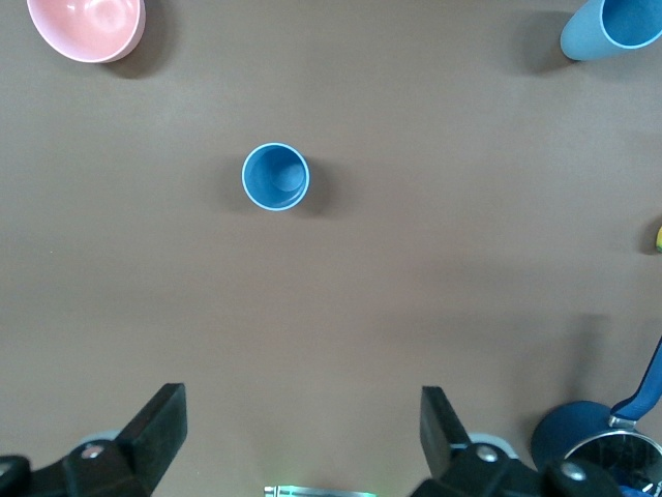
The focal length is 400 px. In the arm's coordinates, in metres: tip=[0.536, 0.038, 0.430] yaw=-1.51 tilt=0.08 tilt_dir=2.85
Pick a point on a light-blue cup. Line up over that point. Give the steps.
Light-blue cup: pixel (274, 175)
Where the gripper would land: (331, 235)
Offset right in the picture: about -0.079 m
Offset up in the picture: about 0.088 m
Picture right, in the arm's axes = (cos(yaw), sin(yaw)) = (cos(-1.51), sin(-1.51)) = (0.061, -0.998)
Picture up, in the arm's axes = (-sin(yaw), cos(yaw)) = (0.998, 0.061)
Move = offset right * picture right + offset up * picture up = -0.079 * (0.061, -0.998) + 0.088 * (0.998, 0.061) = (0.083, 0.084) m
New position = tip + move = (0.536, 0.038) + (0.083, 0.084) = (0.619, 0.122) m
Distance to move = sqrt(0.083^2 + 0.084^2) = 0.118 m
Lined up before moving (within 0.02 m)? 0.118 >= 0.02, so no
